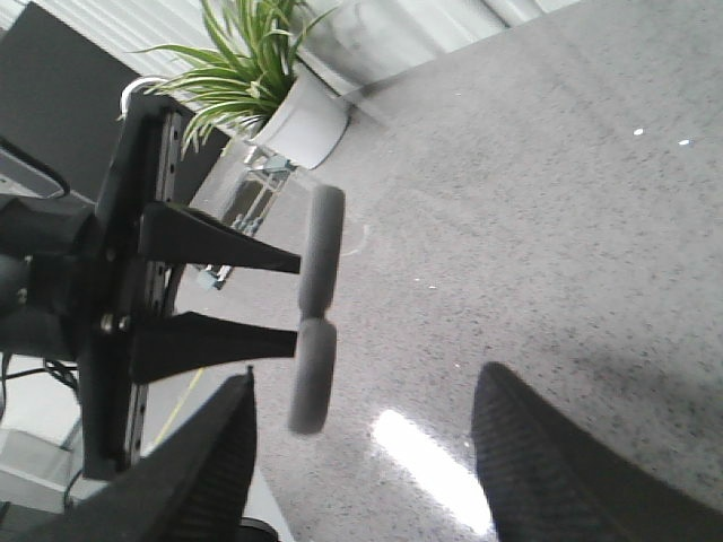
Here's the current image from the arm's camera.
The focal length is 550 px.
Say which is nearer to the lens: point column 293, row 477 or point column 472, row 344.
point column 472, row 344
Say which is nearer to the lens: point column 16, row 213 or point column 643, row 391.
point column 16, row 213
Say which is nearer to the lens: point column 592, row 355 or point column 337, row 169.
point column 592, row 355
